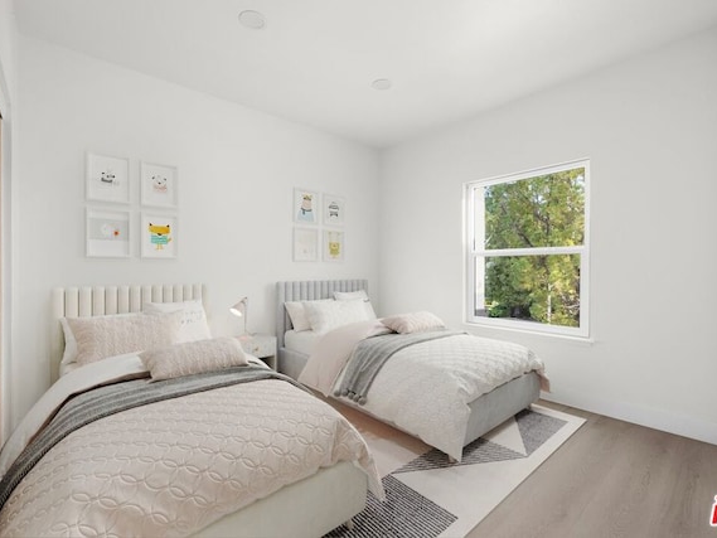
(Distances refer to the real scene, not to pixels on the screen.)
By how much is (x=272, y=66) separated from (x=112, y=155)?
141 cm

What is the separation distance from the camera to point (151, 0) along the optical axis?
215 centimetres

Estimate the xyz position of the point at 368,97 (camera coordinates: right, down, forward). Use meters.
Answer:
(0.10, -1.58, 3.34)

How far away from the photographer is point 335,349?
9.84 ft

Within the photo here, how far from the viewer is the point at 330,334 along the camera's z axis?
3.17 meters

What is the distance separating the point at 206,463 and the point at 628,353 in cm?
302

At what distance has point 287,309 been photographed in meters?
3.73

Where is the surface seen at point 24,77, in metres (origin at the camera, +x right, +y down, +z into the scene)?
(-2.23, -1.28, 2.49)

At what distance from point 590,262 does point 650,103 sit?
1240 millimetres

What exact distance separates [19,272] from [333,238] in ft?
8.84

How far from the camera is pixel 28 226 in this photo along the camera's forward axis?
8.22 feet

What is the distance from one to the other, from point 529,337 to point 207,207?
126 inches

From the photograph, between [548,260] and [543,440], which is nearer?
[543,440]

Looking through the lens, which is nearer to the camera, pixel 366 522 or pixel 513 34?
pixel 366 522

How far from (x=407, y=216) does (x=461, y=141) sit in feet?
3.46

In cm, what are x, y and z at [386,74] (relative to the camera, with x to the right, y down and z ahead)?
(23, -159, 296)

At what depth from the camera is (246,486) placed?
129 cm

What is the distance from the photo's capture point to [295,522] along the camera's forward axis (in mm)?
1433

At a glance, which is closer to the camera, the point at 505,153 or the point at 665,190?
the point at 665,190

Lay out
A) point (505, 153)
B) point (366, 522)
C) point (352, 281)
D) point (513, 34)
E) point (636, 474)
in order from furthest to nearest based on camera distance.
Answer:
1. point (352, 281)
2. point (505, 153)
3. point (513, 34)
4. point (636, 474)
5. point (366, 522)

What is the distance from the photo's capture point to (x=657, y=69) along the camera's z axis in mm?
2590

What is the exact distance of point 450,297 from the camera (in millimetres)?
3981

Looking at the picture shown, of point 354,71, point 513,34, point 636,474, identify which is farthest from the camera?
point 354,71
